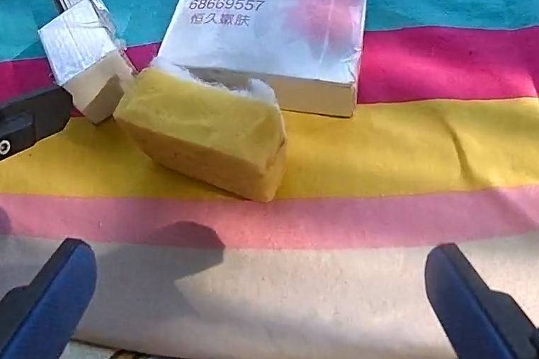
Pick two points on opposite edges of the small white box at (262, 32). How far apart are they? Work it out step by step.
Physical span ≈ 8.6 cm
Edge pixels: (170, 22), (362, 43)
Span in pixels = √((362 - 170)² + (43 - 22)²) = 193 px
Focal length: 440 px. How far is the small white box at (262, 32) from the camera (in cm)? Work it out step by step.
Depth = focal length · physical span / span in pixels = 440 · 8.6 / 193 = 19.6 cm
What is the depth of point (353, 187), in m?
0.184
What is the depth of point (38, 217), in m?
0.197
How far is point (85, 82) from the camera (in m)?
0.187
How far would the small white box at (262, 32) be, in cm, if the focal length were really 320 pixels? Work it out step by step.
Depth = focal length · physical span / span in pixels = 320 · 8.6 / 193 = 14.3 cm
